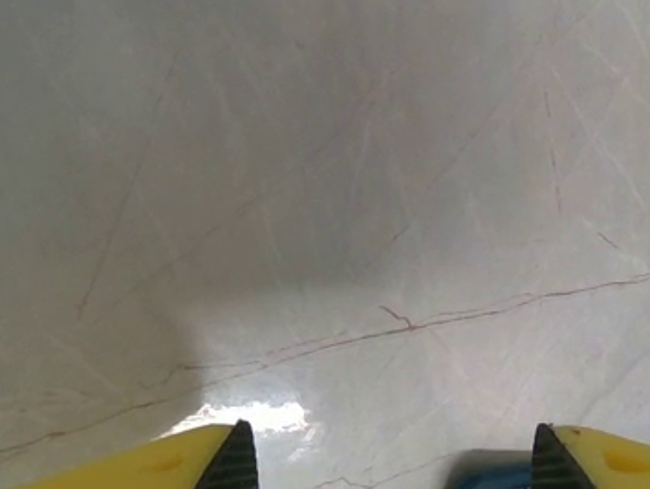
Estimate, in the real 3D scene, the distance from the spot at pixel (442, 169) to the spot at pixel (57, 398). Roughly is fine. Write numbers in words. six centimetres
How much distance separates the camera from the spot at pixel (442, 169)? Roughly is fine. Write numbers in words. eleven centimetres
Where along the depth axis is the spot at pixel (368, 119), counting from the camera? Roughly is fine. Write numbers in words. ten centimetres
